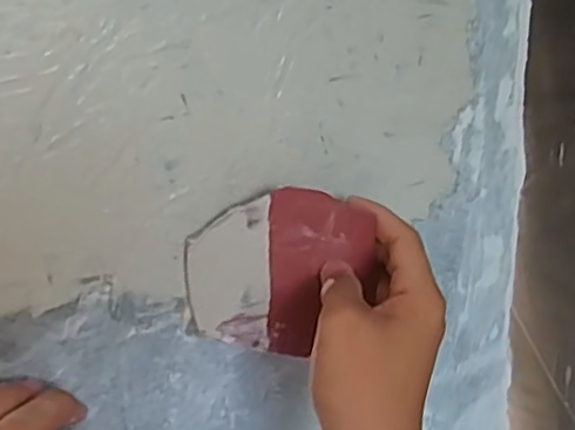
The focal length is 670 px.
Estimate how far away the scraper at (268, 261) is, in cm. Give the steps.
Edges: (183, 264), (376, 264)
True span: about 10.5 cm
Span in pixels = 376 - 183 = 193 px
Depth = focal length * true span / span in pixels = 670 * 10.5 / 193 = 36.5 cm
